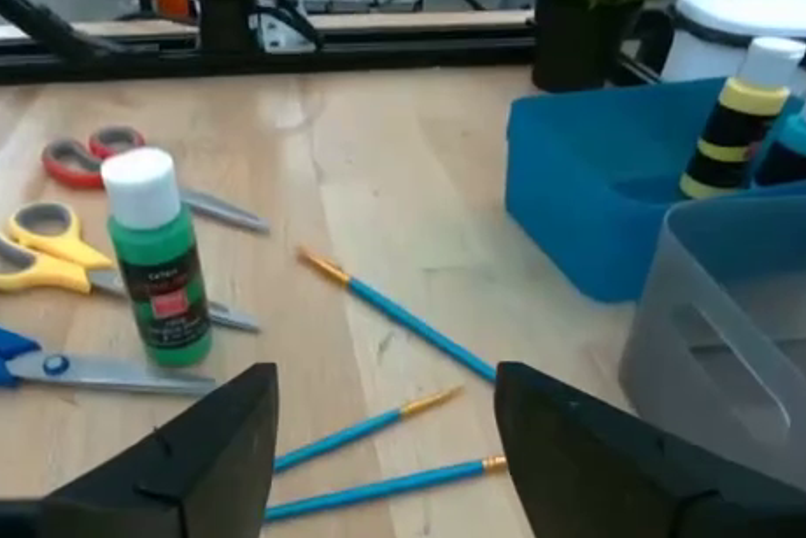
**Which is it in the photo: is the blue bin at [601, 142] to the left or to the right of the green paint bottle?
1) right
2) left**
1)

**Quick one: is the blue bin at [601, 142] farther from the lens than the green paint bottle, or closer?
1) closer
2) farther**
2)

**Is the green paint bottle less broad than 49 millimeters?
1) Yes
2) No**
1)

